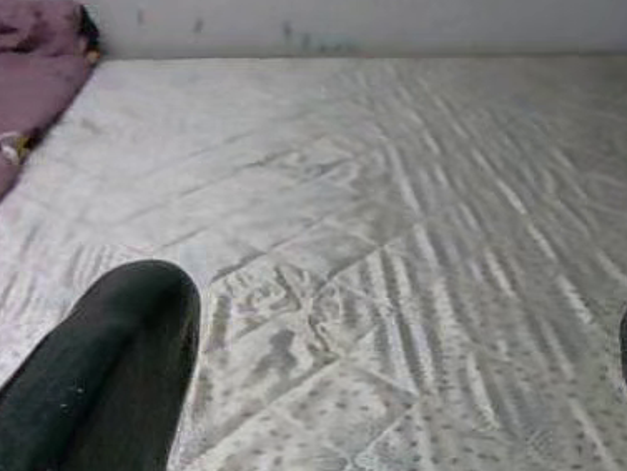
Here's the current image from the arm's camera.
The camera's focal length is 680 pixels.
3D distance between the spot at pixel [368, 371] and the spot at pixel [612, 428]	223mm
3D distance between the spot at pixel [250, 433] and the spot at pixel [213, 123]	690mm
3D distance between the spot at pixel [65, 60] and the spot at pixel [225, 307]	812mm
camera-to-spot at pixel [213, 123] distance	1153mm
distance camera to the spot at pixel [250, 433]	569mm
camera depth of the spot at pixel [65, 60]	1326mm
more distant of the spot at pixel [225, 307] / the spot at pixel [612, 428]	the spot at pixel [225, 307]
